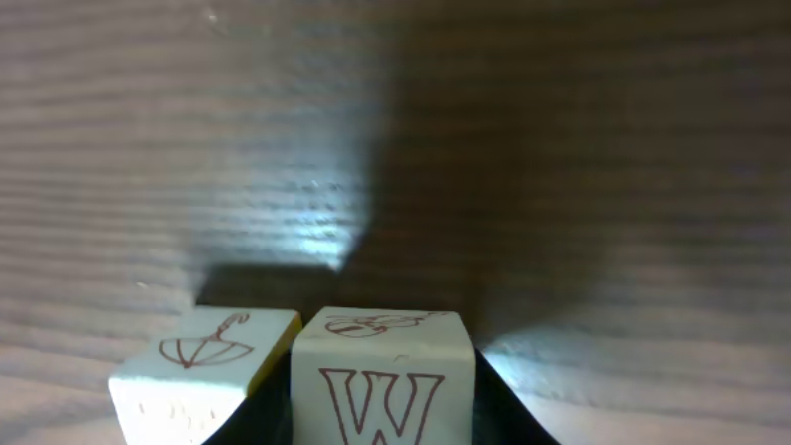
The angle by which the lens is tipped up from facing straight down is 20 deg.
